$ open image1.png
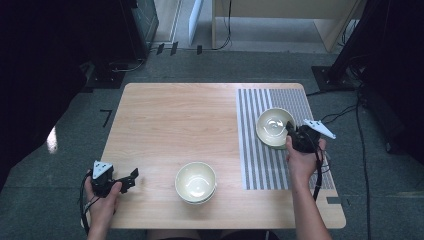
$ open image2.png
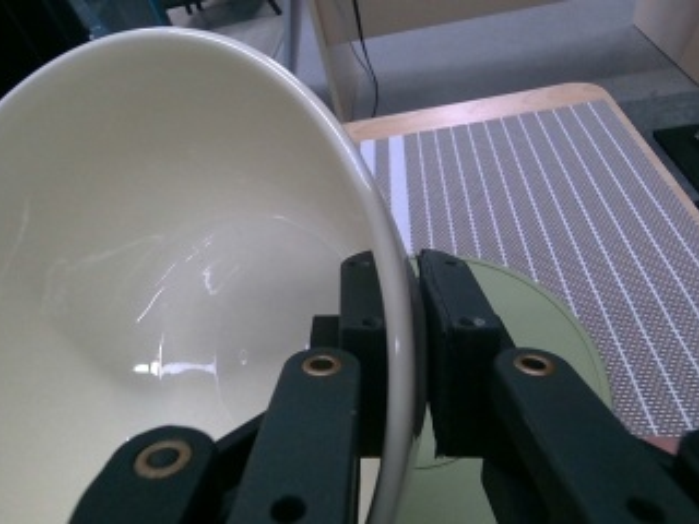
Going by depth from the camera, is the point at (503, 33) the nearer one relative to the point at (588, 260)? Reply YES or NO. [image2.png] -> NO
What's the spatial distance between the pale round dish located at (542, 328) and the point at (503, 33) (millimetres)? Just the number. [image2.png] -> 2128
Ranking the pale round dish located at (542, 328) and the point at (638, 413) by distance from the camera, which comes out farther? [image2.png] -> pale round dish located at (542, 328)
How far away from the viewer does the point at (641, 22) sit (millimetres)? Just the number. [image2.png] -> 1798
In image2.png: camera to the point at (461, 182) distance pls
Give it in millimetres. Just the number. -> 316
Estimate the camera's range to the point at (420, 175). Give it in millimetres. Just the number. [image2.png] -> 332
